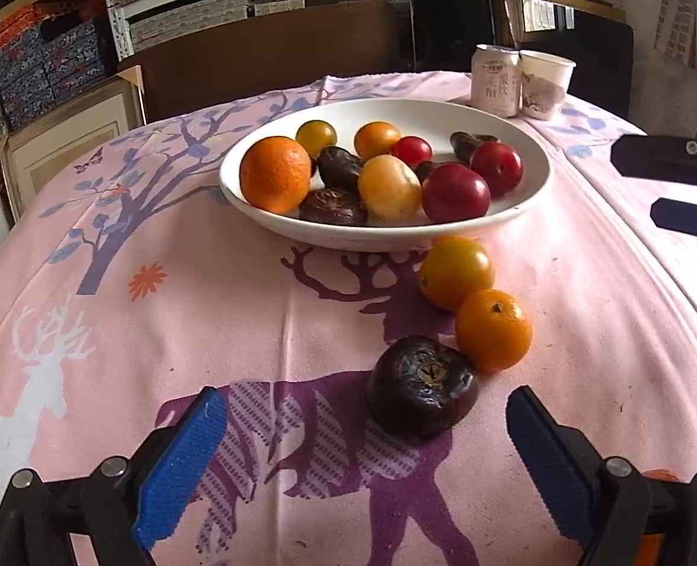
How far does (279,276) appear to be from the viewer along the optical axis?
0.214 meters

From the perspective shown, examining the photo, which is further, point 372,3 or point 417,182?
point 372,3

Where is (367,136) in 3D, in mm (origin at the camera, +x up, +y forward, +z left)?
(117, 277, -15)

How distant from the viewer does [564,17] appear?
864 millimetres

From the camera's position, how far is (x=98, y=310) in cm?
20.9

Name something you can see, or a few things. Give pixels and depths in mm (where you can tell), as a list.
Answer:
- dark purple fruit (420, 386): 133 mm
- yellow-orange fruit (457, 272): 165 mm
- paper cup (543, 83): 352 mm
- drink can (495, 78): 361 mm
- white oval plate (534, 186)
- big orange (274, 174): 191 mm

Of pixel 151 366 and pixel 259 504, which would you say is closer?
pixel 259 504

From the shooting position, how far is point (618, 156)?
0.111 m

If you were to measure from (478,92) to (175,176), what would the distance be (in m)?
0.364

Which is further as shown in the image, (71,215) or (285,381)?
(71,215)

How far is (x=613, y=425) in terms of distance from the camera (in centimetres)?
12.3

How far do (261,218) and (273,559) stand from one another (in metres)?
0.167

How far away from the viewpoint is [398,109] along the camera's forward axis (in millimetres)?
352

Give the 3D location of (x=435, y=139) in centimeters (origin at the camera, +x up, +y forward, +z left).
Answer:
(14.0, 33.1, -8.4)

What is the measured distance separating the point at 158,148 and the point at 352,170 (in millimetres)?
330

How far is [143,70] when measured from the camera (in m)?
0.878

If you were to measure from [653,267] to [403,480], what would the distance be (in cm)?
21.6

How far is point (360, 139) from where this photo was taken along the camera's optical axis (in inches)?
11.06
